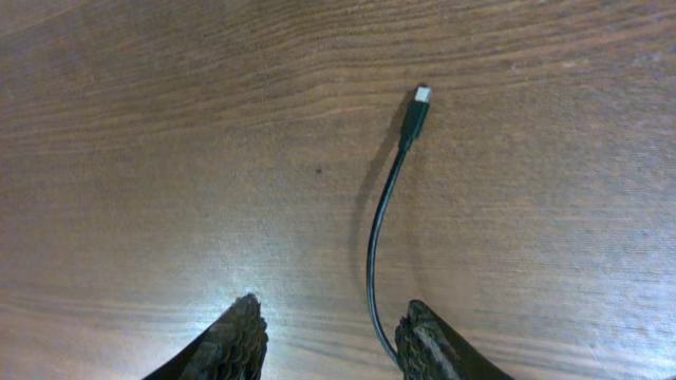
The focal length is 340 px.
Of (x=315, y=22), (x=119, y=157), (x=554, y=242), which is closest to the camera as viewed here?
(x=554, y=242)

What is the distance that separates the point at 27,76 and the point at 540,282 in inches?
16.75

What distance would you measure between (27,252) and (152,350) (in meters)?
0.187

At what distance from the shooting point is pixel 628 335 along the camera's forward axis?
16.4 cm

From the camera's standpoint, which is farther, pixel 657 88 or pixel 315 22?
pixel 315 22

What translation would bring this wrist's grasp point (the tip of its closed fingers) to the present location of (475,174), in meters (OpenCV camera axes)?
(0.073, -0.042, 0.081)

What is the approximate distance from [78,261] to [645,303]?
0.433 meters

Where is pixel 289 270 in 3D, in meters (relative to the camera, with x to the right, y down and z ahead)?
(-0.031, 0.056, 0.234)

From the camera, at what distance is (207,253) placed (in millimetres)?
262

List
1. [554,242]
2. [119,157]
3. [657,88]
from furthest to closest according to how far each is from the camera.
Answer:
[119,157] → [554,242] → [657,88]

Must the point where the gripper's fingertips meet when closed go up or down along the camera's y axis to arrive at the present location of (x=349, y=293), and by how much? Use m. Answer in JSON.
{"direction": "down", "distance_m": 0.033}

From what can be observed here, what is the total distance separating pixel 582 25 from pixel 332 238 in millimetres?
164

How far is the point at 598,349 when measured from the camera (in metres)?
0.171

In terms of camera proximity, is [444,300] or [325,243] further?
[325,243]

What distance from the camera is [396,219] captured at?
19.7 cm

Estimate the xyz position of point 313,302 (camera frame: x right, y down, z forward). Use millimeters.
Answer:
(-15, 77, 233)

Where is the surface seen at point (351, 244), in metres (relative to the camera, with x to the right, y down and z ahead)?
(0.010, 0.034, 0.212)

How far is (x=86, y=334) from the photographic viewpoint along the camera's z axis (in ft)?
1.164

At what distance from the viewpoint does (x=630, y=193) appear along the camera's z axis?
153 mm

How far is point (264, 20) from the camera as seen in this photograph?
0.667 feet

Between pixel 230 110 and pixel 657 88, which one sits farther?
pixel 230 110

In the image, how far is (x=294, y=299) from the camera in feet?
0.783

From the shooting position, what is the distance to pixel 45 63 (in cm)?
28.9

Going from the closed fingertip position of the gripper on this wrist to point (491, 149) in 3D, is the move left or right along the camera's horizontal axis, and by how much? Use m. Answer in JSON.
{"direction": "right", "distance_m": 0.078}

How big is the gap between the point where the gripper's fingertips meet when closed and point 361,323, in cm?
13.8

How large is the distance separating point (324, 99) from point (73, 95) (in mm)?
231
